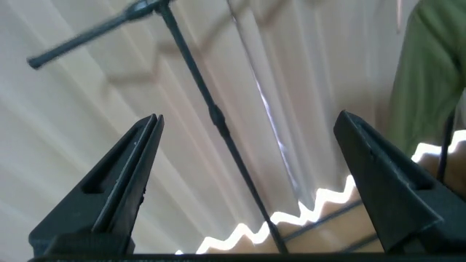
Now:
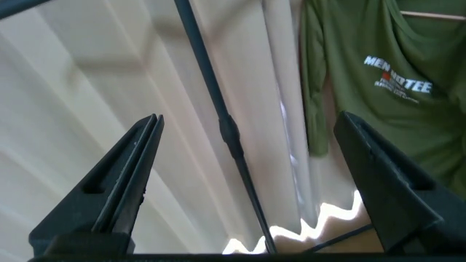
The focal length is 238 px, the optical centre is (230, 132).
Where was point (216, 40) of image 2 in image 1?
[206, 51]
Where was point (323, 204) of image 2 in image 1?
[318, 189]
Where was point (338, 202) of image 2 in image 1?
[331, 186]
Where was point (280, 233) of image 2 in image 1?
[283, 219]
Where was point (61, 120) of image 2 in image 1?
[95, 122]
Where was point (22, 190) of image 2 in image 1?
[66, 182]
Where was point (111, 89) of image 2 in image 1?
[130, 96]
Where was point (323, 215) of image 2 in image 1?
[320, 200]
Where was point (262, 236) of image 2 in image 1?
[265, 221]
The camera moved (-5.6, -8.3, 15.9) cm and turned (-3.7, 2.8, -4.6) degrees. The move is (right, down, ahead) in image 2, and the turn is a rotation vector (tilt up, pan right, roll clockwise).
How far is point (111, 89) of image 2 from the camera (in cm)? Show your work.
Same point in image 1: (130, 96)
Lens distortion: small
With the camera's turn undone = (130, 96) rotated by (3.7, -2.8, 4.6) degrees = (119, 70)
Disparity in y = 70 - 89 = -19 px
Pixels from centre = 70 - 132 = -62 px
Depth = (focal length * move down - pixels from centre * move ahead) / disparity = (238 * (-8.3) - (-62) * 15.9) / (-19) = (-1975.4 - (-985.8)) / (-19) = -989.6 / (-19) = 52.1 cm
